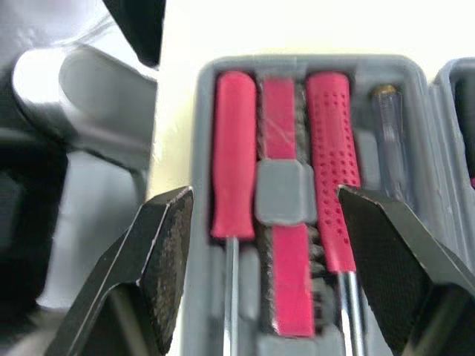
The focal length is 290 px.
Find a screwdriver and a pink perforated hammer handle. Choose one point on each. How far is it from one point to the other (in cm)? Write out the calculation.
Screwdriver: pixel (234, 155), depth ≈ 14.2 cm
Pink perforated hammer handle: pixel (334, 157), depth ≈ 13.8 cm
Difference across the image ≈ 4.7 cm
Depth difference = 14.2 - 13.8 = 0.4 cm
Straight-line distance = sqrt(difference across the image^2 + depth difference^2) = sqrt(4.7^2 + 0.4^2) = 4.7 cm
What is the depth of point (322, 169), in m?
0.138
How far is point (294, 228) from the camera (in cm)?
13.0
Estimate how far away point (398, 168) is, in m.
0.140
